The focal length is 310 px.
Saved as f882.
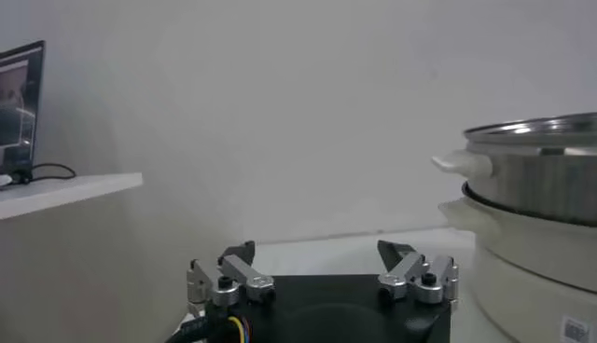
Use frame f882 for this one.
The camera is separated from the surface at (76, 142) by 0.690 meters.
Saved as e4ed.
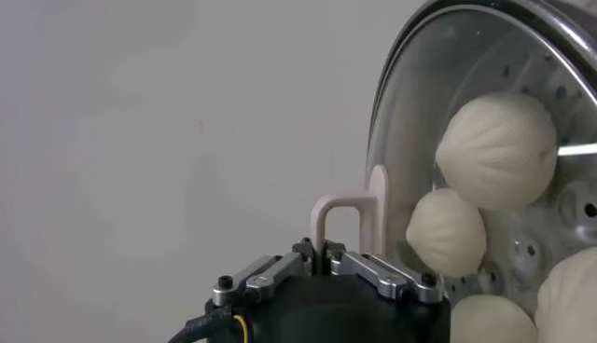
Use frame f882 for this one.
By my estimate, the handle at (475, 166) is 0.315 meters from the camera.
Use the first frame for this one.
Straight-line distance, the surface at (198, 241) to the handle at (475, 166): 0.595 meters.
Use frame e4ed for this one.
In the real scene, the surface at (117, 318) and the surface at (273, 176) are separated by 0.352 meters, point to point.
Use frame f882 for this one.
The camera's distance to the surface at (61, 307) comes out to 0.764 meters.
